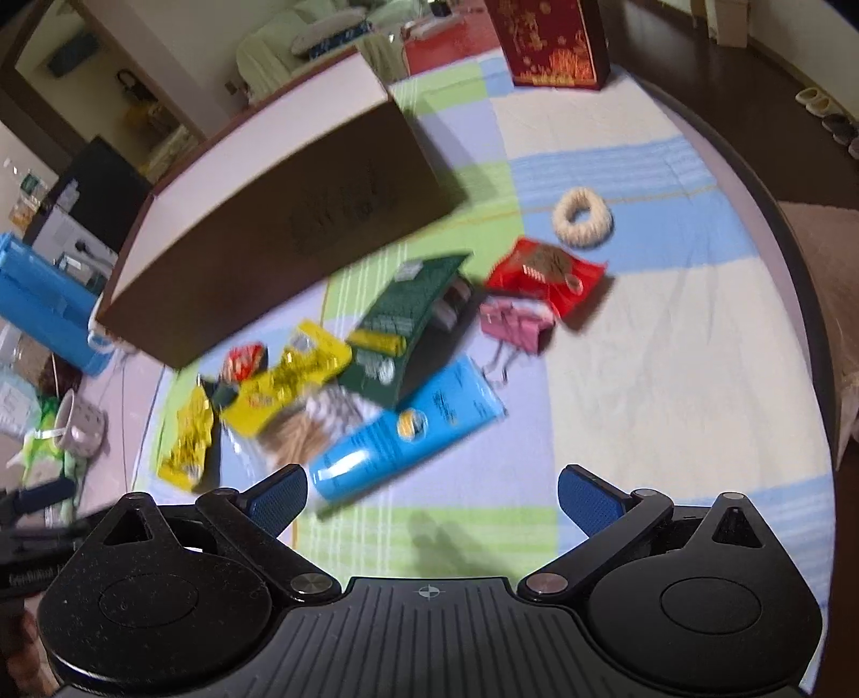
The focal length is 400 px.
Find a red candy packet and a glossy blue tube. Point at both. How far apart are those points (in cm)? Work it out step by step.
Red candy packet: pixel (544, 272), depth ~ 22.4 cm
Glossy blue tube: pixel (455, 403), depth ~ 23.4 cm
Difference in the image plane ~ 9.3 cm
Depth difference = 23.4 - 22.4 = 1.0 cm
Total distance = sqrt(difference in the image plane**2 + depth difference**2) = sqrt(9.3**2 + 1.0**2) = 9.4 cm
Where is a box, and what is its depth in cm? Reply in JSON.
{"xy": [323, 175], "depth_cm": 24.7}
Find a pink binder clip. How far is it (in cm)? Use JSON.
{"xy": [514, 326], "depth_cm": 22.8}
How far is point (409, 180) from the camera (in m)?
0.272
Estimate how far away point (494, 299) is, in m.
0.261
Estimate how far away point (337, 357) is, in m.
0.276
